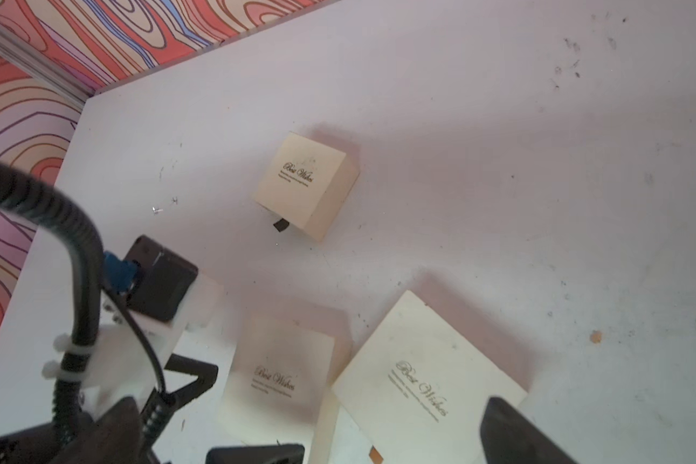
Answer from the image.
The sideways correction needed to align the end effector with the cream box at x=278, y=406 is three centimetres left.
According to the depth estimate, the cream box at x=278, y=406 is thirty centimetres from the camera.
